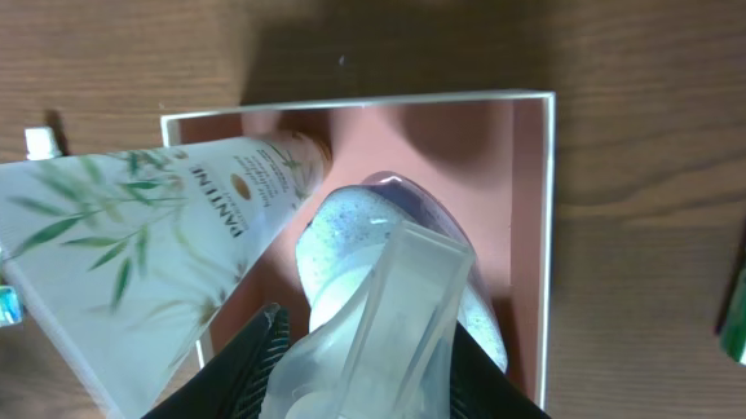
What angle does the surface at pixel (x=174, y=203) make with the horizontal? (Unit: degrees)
~74 deg
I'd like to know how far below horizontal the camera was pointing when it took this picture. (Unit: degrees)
~72 deg
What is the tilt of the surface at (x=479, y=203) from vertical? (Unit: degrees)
~87 deg
